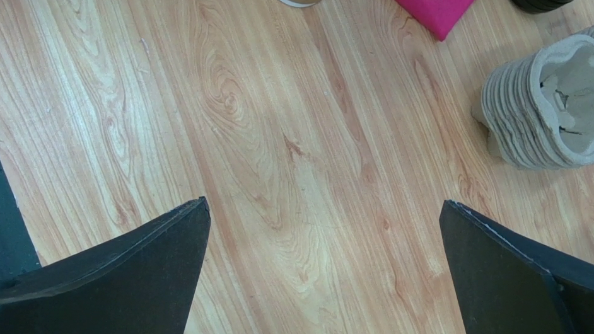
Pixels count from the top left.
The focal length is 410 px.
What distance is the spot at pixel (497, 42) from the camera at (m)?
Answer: approximately 0.434 meters
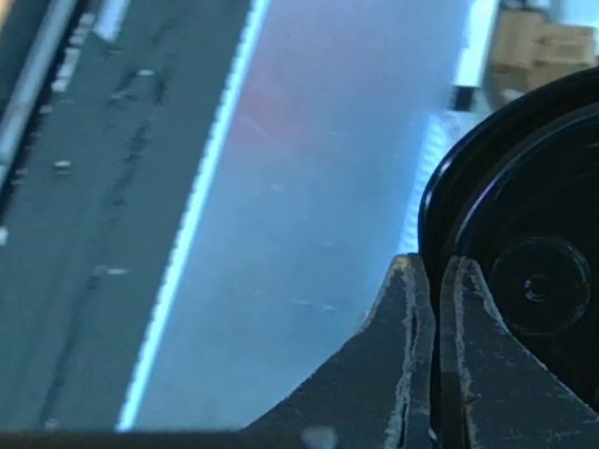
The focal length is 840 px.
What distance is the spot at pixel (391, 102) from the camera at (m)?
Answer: approximately 0.737 meters
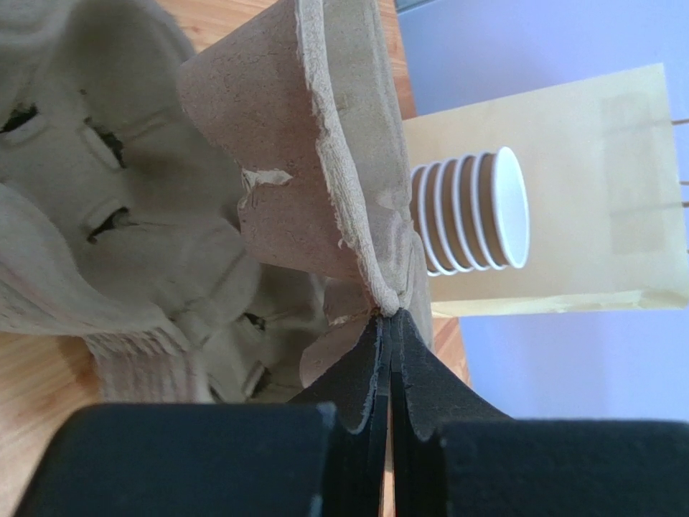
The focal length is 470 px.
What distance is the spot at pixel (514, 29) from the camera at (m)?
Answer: approximately 0.571 meters
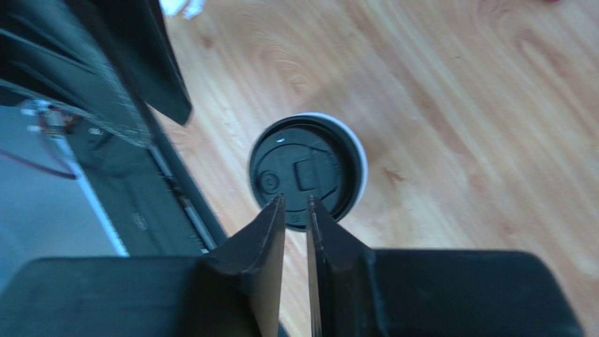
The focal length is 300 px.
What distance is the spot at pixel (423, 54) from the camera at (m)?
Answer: approximately 0.284 meters
